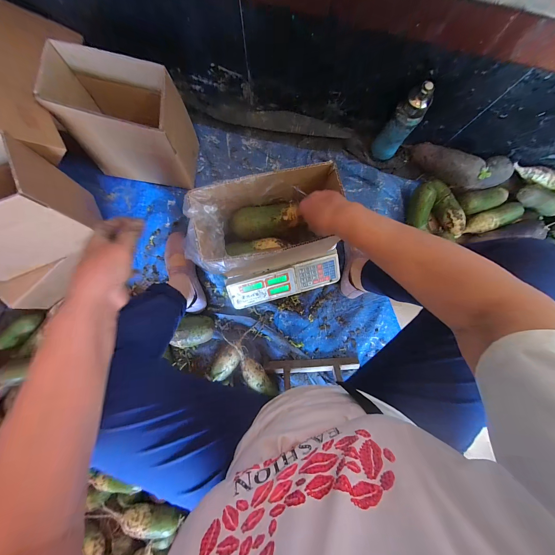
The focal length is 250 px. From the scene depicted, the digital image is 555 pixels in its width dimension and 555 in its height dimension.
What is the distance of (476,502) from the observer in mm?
162

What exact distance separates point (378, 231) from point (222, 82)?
0.663 metres

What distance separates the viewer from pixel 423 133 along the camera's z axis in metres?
0.665

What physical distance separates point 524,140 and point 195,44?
84.8cm

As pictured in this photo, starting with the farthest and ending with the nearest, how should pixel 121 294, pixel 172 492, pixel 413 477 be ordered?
pixel 172 492 → pixel 121 294 → pixel 413 477

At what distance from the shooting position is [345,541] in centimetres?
17.0

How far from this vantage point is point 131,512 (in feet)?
1.942

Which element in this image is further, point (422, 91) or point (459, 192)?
point (459, 192)

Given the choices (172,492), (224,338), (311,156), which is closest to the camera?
(172,492)

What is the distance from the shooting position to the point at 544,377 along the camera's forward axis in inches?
6.54

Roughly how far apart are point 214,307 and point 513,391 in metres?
0.662

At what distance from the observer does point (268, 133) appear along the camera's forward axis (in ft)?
2.447

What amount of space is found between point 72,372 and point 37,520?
105mm

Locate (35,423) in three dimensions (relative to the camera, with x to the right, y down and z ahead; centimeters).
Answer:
(-19.8, 12.0, 20.2)

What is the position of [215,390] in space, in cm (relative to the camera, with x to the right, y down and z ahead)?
(-10.2, 18.6, 40.5)

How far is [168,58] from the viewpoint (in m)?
0.649

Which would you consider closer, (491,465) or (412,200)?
(491,465)

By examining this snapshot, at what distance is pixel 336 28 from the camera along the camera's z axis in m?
0.561

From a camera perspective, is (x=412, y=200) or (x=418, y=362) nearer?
(x=418, y=362)

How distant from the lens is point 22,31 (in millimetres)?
612

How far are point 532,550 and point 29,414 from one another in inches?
13.68

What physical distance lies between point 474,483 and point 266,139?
32.44 inches

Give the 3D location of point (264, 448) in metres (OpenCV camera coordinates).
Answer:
(-0.016, 0.210, 0.302)
